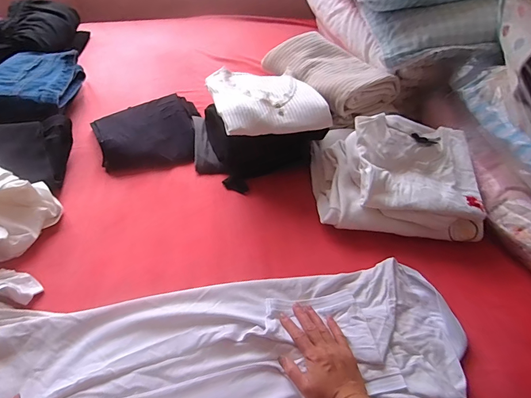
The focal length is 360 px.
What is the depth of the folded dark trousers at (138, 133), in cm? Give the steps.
Edge pixels: (99, 146), (199, 115)
Actual size ≈ 25.6 cm
Size in pixels = √((199 − 99)² + (146 − 115)²) = 105 px
Depth = focal length × actual size / size in pixels = 360 × 25.6 / 105 = 87.8 cm
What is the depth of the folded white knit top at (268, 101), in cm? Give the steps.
Edge pixels: (213, 104), (329, 105)
Actual size ≈ 24.5 cm
Size in pixels = √((329 − 213)² + (105 − 104)²) = 116 px
Depth = focal length × actual size / size in pixels = 360 × 24.5 / 116 = 76.0 cm
